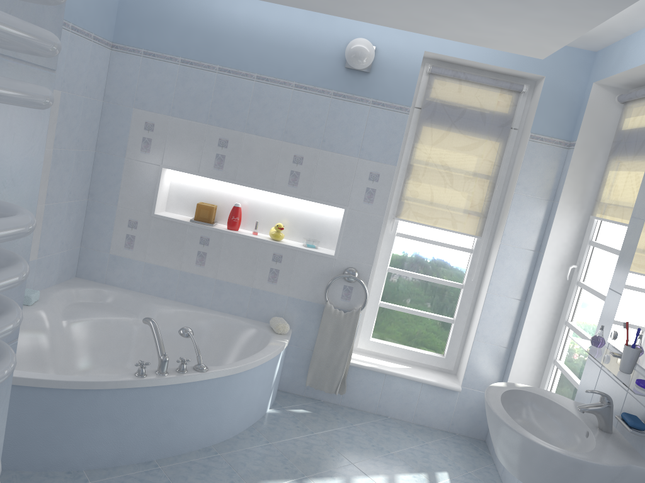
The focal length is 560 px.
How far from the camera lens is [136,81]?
365 cm

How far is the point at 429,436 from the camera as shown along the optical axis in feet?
12.1

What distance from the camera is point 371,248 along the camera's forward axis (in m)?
3.67

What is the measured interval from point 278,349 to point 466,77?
6.88 feet

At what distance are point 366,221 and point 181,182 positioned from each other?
1.34m

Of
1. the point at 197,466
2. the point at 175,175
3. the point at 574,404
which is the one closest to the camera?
the point at 574,404

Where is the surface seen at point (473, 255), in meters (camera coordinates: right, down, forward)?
(1.03, 0.09, 3.81)

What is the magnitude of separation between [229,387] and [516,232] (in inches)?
79.5

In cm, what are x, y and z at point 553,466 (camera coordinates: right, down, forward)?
(79, 77, 191)

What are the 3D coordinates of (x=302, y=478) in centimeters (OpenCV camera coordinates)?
(-10, 123, 289)

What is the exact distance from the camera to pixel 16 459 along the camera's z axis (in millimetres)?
2454

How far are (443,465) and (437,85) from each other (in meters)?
2.38

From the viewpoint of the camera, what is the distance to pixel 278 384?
385 centimetres

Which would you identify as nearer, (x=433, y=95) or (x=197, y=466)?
(x=197, y=466)

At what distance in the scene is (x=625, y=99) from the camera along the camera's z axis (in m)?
3.16

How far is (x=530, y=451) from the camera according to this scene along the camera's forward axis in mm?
1939

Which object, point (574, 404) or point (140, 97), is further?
point (140, 97)

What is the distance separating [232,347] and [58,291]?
1.15m

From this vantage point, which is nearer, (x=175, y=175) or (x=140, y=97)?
(x=140, y=97)

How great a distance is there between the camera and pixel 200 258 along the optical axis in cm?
378

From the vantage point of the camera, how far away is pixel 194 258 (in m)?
3.78

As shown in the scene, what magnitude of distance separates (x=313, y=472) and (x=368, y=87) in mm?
2300

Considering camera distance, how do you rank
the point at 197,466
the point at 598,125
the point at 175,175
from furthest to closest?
the point at 175,175 > the point at 598,125 > the point at 197,466
